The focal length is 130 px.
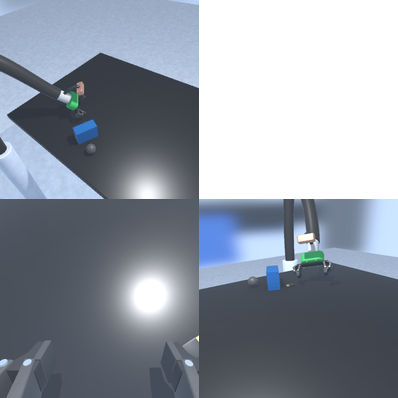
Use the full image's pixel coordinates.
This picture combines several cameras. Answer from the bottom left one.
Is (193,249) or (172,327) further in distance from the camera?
(193,249)

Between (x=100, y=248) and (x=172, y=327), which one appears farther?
(x=100, y=248)

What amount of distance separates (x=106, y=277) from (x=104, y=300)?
0.034 metres

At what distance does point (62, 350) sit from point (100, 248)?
6.12 inches

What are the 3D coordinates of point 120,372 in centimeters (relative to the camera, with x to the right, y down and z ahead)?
(2.3, 7.9, 13.8)

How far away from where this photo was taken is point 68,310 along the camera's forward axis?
0.589ft

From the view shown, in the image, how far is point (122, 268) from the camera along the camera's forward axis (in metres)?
0.185

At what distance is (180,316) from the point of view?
0.144 meters

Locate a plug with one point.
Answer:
[196,345]

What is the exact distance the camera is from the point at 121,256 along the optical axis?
0.193m

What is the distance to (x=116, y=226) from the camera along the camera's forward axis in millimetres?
217

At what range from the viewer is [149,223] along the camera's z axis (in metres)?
0.204

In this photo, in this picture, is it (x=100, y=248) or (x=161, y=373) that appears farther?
(x=100, y=248)

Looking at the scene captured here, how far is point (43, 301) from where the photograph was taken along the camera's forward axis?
193mm

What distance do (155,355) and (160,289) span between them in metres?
0.080

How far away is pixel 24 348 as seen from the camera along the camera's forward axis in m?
0.174

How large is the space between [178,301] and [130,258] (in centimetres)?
8.8

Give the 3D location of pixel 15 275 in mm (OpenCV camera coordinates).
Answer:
(-135, -37, 223)
